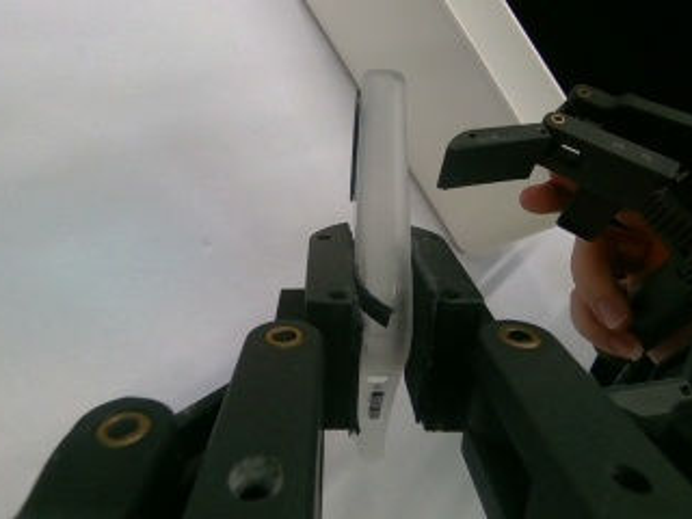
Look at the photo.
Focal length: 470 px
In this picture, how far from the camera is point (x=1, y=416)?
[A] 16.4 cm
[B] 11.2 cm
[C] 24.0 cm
[A]

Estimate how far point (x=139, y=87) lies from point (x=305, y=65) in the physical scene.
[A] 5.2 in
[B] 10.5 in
[A]

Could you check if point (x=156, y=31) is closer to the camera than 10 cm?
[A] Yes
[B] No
[B]

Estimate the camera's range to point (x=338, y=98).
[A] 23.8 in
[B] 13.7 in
[B]

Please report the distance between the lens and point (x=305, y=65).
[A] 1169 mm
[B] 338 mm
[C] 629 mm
[B]

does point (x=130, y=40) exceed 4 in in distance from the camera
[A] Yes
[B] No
[A]

